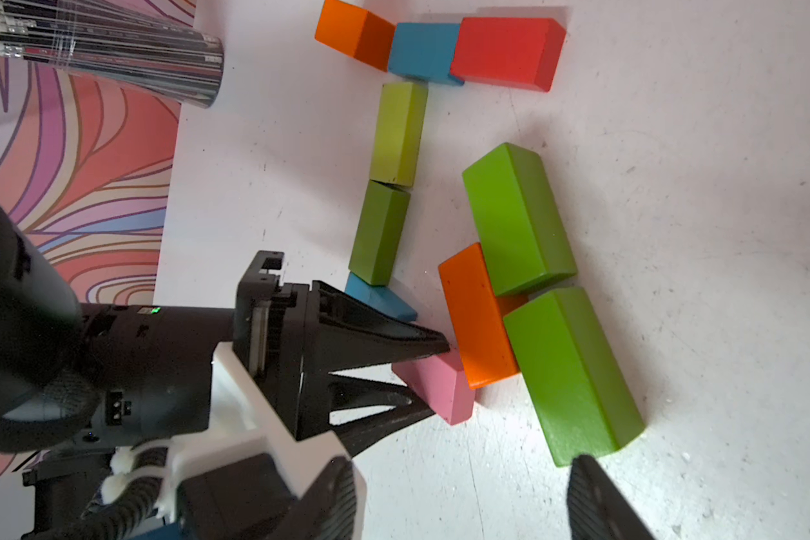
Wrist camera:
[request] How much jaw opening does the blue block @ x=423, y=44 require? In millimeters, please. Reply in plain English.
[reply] Width-wise, the blue block @ x=423, y=44 comes in at 33 millimeters.
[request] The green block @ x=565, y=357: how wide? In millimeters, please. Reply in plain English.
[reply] To fit around the green block @ x=565, y=357, the fingers should spread 38 millimeters.
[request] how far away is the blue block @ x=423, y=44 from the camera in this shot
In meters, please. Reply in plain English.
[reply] Looking through the camera, the blue block @ x=423, y=44 is about 0.263 meters away.
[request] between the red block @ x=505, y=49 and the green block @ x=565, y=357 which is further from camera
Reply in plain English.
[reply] Of the pair the red block @ x=505, y=49 and the green block @ x=565, y=357, the one farther out is the red block.
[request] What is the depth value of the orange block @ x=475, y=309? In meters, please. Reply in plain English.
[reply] The depth of the orange block @ x=475, y=309 is 0.207 meters.
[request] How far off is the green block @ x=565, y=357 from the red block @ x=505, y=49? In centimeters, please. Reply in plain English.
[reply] The red block @ x=505, y=49 and the green block @ x=565, y=357 are 14.3 centimeters apart.
